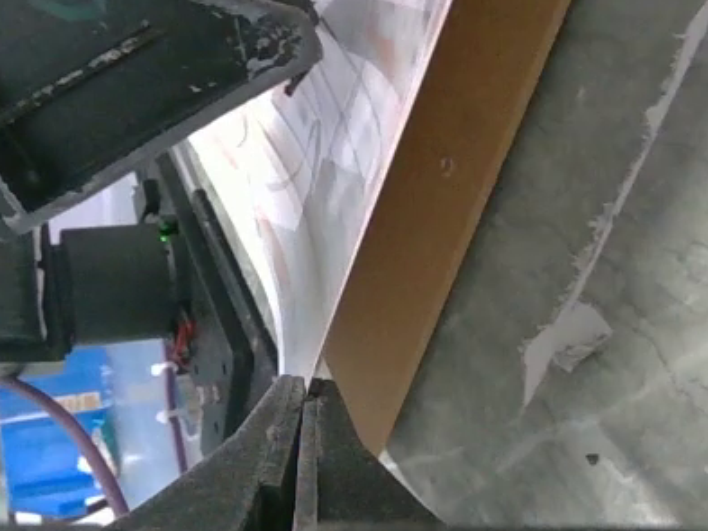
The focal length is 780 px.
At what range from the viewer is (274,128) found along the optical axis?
0.929 ft

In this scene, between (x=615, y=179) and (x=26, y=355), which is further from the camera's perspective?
(x=26, y=355)

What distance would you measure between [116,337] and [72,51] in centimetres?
24.2

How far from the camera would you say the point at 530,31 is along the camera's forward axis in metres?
0.146

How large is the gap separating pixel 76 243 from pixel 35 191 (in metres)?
0.213

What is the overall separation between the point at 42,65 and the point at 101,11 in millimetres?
18

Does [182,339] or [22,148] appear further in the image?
[182,339]

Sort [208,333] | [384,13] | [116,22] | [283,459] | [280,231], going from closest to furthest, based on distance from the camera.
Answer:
1. [283,459]
2. [116,22]
3. [384,13]
4. [280,231]
5. [208,333]

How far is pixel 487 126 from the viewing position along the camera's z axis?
0.157 meters

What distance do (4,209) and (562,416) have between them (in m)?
0.131

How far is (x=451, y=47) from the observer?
0.491 feet

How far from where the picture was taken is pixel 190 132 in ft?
0.608

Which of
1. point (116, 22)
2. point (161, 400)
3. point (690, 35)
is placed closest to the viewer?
point (690, 35)

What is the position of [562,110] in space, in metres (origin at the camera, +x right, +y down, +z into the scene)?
(0.039, -0.029, 0.149)

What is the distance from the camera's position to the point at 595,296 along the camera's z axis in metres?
0.145

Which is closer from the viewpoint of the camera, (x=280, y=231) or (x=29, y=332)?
(x=280, y=231)

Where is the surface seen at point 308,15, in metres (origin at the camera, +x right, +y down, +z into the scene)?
(-0.011, -0.058, 0.185)

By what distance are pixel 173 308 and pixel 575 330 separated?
0.926ft

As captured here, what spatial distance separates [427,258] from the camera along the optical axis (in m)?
0.177

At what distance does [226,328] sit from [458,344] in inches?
6.99

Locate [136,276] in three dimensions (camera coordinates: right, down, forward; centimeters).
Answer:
(-10.9, 0.5, 38.7)

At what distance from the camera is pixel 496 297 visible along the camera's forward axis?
6.84 inches

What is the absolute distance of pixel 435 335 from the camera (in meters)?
0.199
